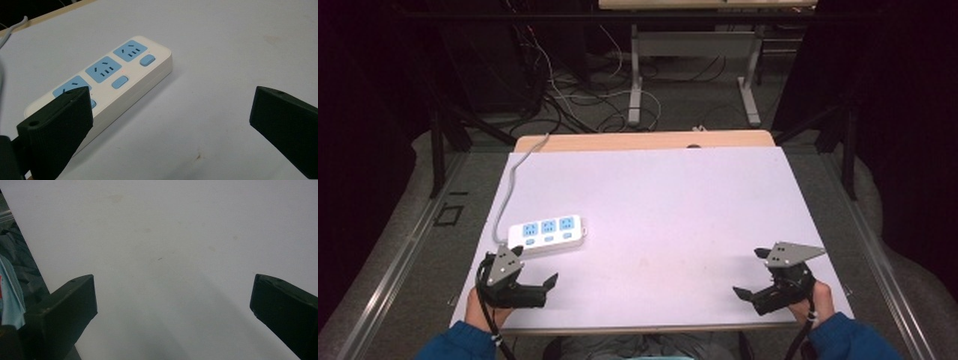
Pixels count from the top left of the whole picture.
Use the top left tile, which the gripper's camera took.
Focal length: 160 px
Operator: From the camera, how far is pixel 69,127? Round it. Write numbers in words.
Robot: Seven centimetres.
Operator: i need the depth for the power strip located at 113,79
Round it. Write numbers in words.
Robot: Eighteen centimetres.
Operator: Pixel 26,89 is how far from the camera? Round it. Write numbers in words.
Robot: Twenty-three centimetres.
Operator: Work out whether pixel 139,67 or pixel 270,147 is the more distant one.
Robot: Pixel 139,67.
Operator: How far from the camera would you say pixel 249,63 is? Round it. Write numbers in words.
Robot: Twenty-one centimetres.
